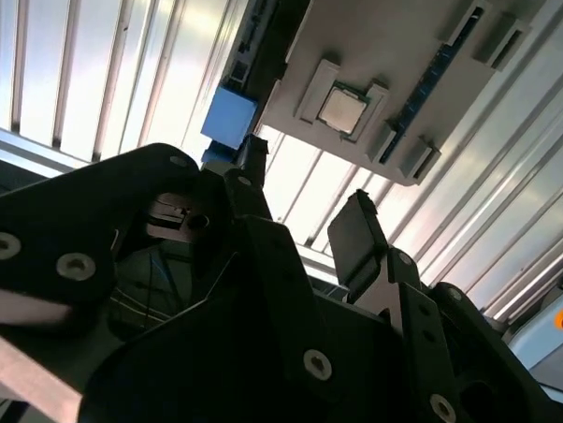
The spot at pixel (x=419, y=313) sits 4 inches from the camera.
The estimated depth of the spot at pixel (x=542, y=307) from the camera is 16 inches.
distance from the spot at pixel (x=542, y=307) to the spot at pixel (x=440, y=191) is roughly 7 inches
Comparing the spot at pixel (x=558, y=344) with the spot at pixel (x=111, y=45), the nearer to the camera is the spot at pixel (x=111, y=45).
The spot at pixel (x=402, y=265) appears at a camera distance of 5 inches.
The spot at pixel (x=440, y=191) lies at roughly 15 inches from the camera.
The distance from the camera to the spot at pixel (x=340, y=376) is 3 inches.
